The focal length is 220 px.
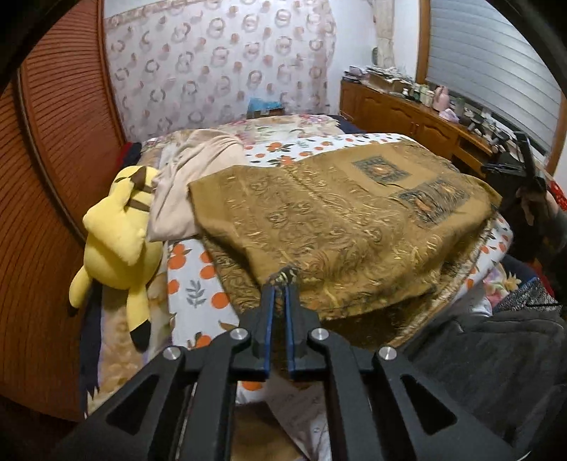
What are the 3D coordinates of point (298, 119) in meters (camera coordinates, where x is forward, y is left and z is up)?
(1.411, -0.121, 0.839)

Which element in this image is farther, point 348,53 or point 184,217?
point 348,53

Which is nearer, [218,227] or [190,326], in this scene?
[190,326]

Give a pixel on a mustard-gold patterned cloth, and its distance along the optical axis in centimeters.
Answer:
(336,219), 27.2 centimeters

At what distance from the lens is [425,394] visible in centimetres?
4.2

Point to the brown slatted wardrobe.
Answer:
[53, 177]

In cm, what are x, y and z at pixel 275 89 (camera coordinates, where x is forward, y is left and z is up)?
(185.4, 6.0, 147.8)

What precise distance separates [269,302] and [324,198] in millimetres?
250

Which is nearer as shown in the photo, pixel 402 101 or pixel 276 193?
pixel 276 193

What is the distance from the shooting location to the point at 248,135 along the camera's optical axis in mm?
1222

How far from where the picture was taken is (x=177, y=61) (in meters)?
1.338

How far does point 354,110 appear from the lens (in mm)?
1949

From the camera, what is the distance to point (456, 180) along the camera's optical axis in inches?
13.76

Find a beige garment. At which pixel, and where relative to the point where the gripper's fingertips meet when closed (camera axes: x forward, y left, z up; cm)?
(173, 198), offset (17.7, 16.8, 9.3)

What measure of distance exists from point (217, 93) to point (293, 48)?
0.889 meters

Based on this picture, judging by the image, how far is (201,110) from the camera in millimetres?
1785

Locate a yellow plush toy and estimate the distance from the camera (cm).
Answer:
(117, 233), 39.3 cm

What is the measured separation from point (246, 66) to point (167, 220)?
2.085m

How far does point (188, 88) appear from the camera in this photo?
5.181 feet

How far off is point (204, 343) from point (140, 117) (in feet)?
7.515

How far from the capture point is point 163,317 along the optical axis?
44.4 centimetres
